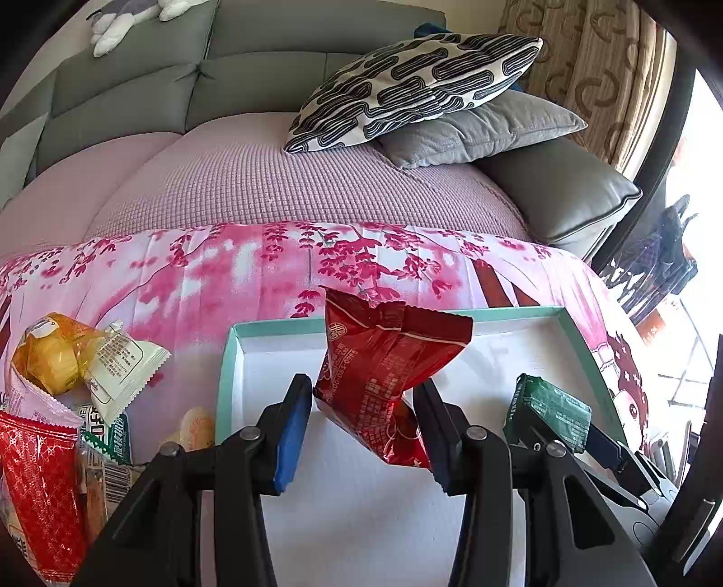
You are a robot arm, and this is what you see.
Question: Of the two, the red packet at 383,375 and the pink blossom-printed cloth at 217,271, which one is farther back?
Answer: the pink blossom-printed cloth

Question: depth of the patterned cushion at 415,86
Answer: 0.277 m

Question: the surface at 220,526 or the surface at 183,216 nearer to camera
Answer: the surface at 220,526

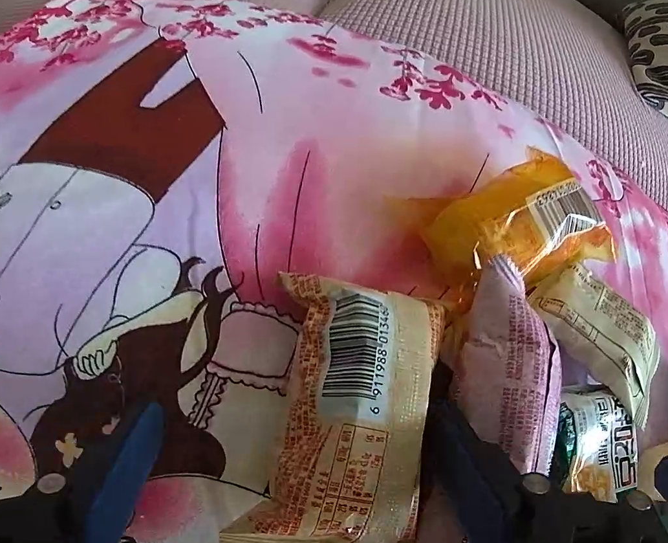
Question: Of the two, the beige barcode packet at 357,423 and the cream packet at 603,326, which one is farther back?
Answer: the cream packet

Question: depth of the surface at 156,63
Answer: 0.178 m

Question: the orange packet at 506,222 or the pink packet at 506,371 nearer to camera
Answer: the pink packet

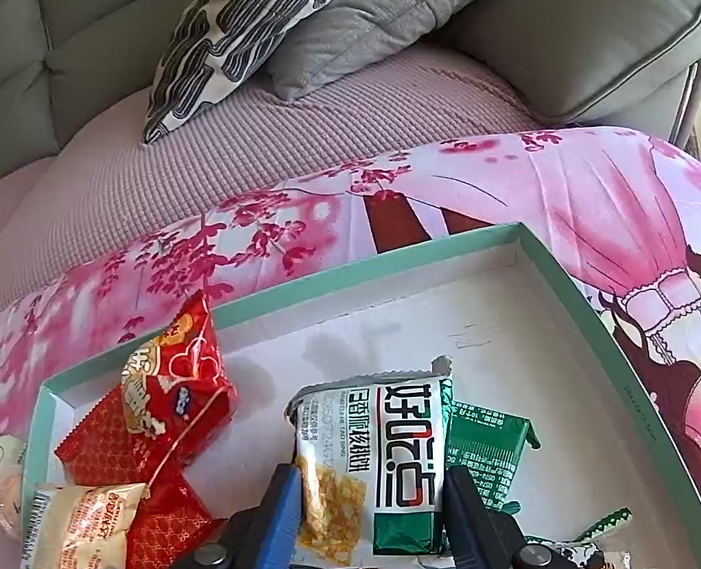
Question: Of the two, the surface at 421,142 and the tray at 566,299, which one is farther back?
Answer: the surface at 421,142

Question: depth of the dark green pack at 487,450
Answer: 0.130 m

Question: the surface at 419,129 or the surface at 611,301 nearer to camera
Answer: the surface at 611,301

